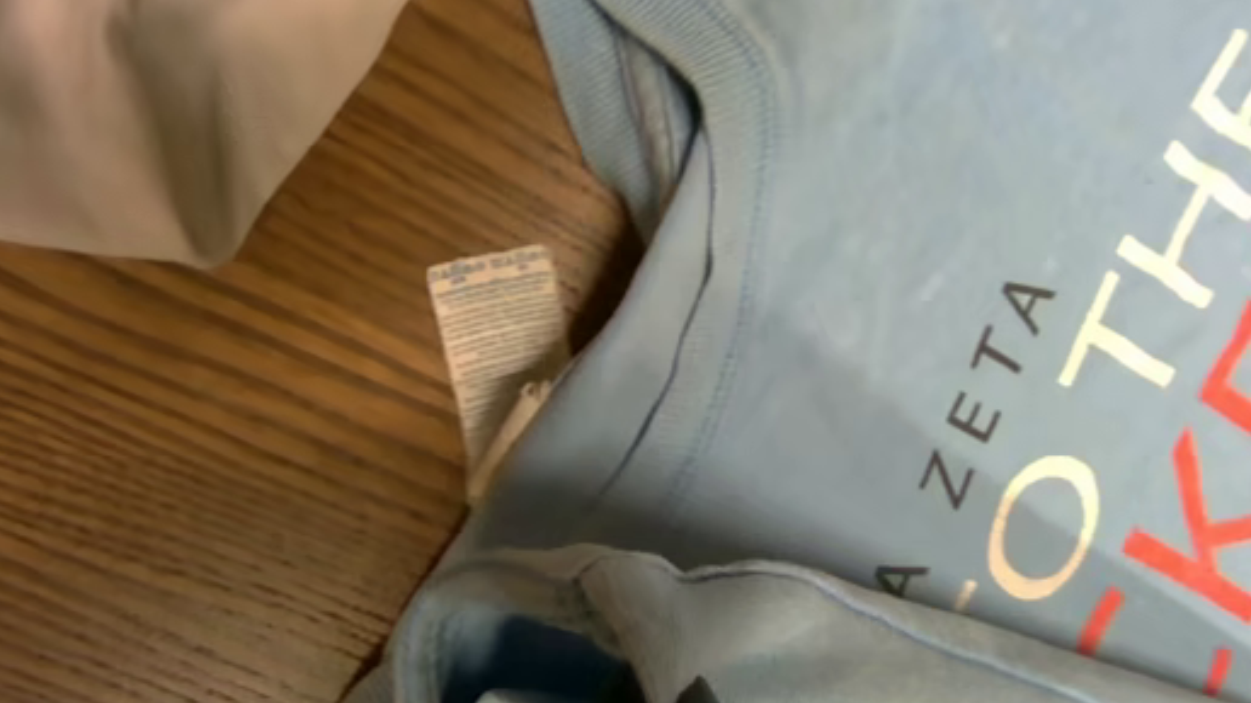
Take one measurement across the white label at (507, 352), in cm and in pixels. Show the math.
Actual size ~ 2.5 cm
Edge pixels: (448, 367), (563, 340)
Size in the image = sqrt((563 - 448)**2 + (367 - 340)**2) = 118 px
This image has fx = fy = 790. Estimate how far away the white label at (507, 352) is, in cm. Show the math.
Distance from the camera = focal length * actual size / size in the image = 790 * 2.5 / 118 = 16.7 cm
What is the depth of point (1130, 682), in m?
0.22
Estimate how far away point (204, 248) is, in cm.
13.5
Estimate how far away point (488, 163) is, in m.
0.16
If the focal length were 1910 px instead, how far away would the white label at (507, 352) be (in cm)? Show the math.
Distance from the camera = focal length * actual size / size in the image = 1910 * 2.5 / 118 = 40.5 cm
